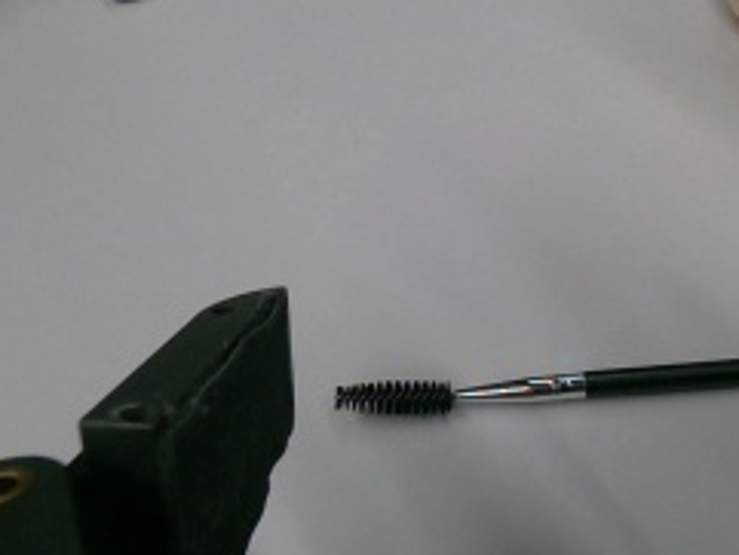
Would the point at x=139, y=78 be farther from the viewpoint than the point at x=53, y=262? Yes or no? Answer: Yes
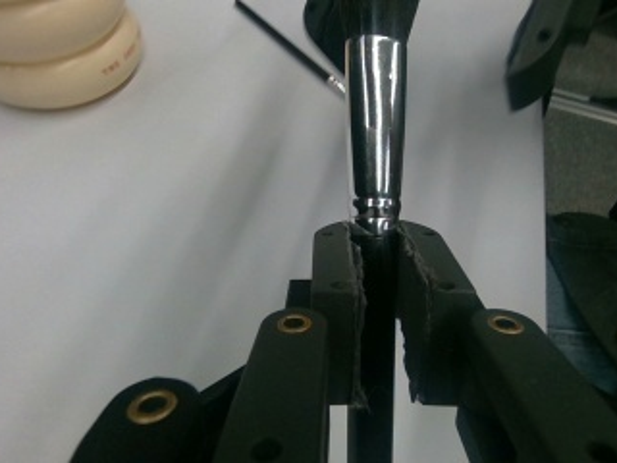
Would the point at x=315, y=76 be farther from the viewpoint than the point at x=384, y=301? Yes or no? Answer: Yes
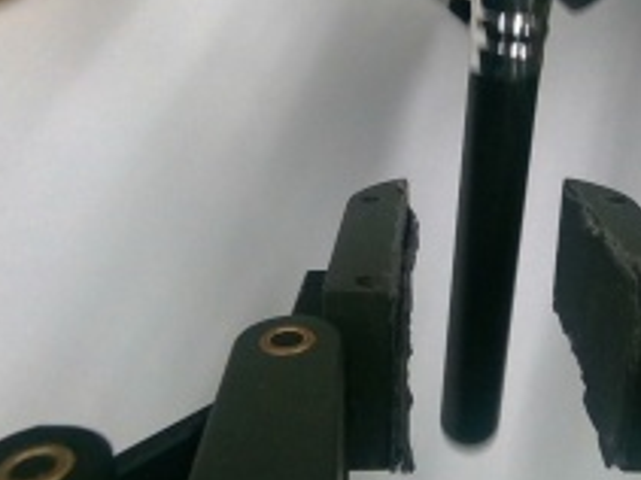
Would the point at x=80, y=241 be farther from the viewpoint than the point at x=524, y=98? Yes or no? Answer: Yes
